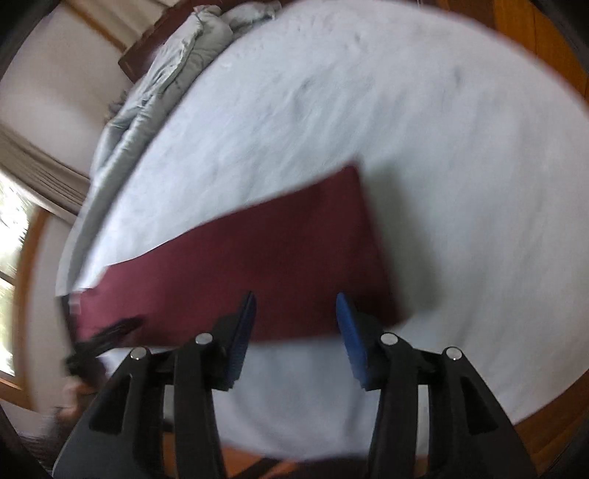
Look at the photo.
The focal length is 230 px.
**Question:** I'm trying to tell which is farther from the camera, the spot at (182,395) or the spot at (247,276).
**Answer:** spot at (247,276)

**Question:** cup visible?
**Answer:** no

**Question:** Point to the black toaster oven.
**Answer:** not found

